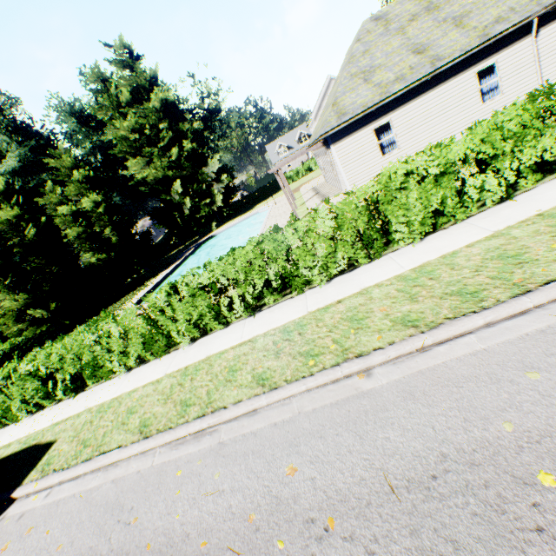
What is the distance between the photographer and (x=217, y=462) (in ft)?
13.1

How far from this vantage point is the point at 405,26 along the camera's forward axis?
14.7 meters

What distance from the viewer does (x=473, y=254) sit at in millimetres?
5125

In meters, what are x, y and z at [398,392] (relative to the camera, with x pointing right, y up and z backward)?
(1.55, -1.47, -3.57)

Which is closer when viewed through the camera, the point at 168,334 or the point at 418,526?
the point at 418,526

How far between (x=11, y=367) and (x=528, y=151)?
48.7 ft

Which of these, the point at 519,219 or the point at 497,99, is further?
the point at 497,99

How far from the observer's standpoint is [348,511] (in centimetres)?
271

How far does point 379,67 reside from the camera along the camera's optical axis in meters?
14.2

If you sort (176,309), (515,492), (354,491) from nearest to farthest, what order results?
1. (515,492)
2. (354,491)
3. (176,309)

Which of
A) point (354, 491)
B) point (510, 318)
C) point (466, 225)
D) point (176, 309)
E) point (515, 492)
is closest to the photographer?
point (515, 492)

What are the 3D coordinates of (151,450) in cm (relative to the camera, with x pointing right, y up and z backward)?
(-225, -307, -495)

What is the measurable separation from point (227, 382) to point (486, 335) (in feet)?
14.1

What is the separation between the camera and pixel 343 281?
22.1 feet

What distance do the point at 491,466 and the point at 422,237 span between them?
4.93m

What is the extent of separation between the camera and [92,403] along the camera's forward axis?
25.3 ft

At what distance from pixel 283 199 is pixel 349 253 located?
25.4 m

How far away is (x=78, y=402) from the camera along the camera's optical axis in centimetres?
827

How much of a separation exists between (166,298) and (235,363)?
2959mm

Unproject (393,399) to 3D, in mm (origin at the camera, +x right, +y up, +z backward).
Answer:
(1458, -1535, -3521)

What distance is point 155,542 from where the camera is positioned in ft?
11.2

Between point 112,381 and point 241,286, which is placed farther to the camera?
point 112,381

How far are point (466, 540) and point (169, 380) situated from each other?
238 inches
